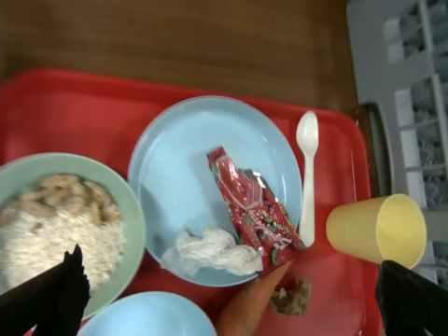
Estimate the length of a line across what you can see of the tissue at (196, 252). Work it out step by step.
Actual size ≈ 8.7 cm
Endpoints: (164, 253), (256, 252)
Size in the image = √((256 − 164)² + (253 − 252)²) = 92 px
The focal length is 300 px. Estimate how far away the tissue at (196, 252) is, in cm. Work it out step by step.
Distance = focal length × actual size / size in the image = 300 × 8.7 / 92 = 28.4 cm
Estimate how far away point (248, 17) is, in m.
0.37
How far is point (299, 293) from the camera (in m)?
0.31
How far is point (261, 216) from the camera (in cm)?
31.3
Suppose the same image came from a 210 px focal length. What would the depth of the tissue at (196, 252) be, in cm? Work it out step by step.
Distance = focal length × actual size / size in the image = 210 × 8.7 / 92 = 19.9 cm
